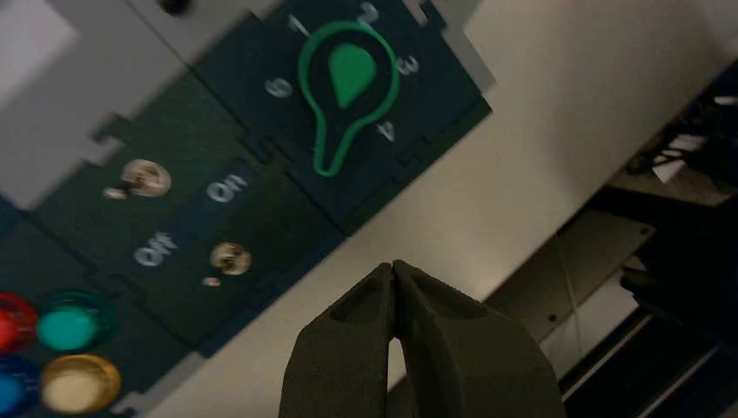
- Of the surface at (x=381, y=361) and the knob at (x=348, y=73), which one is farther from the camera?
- The farther one is the knob at (x=348, y=73).
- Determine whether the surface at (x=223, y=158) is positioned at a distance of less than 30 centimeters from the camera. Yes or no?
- Yes.
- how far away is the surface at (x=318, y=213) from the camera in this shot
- Depth: 19.0 centimeters.
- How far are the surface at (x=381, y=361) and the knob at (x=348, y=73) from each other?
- Approximately 12.2 centimeters.
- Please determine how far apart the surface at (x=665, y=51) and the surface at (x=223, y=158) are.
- 34.2 centimeters
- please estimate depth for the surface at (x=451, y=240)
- About 30.1 centimeters.
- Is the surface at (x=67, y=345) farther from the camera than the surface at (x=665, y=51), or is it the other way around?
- I'd go with the surface at (x=665, y=51).
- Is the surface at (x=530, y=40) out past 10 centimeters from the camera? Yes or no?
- Yes.
